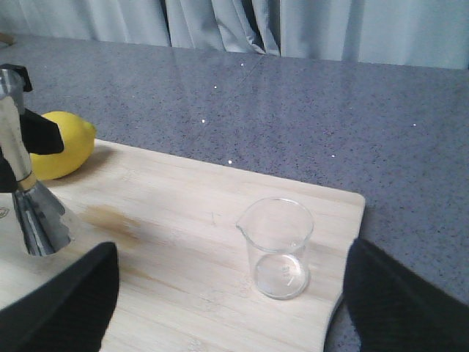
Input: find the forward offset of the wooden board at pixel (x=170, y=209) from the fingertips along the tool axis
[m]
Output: Approx. 0.222 m.
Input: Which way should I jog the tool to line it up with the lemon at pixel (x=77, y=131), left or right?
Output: Left.
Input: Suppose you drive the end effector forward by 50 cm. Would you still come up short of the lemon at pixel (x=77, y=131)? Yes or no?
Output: No.
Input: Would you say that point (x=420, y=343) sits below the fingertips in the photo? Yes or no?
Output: Yes.
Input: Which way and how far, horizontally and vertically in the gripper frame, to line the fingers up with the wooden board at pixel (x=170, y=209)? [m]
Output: Left: 0.064 m, down: 0.092 m.
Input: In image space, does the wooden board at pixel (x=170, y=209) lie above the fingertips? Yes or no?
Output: Yes.
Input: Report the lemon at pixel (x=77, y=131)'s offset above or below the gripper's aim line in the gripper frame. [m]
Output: Down: 0.028 m.
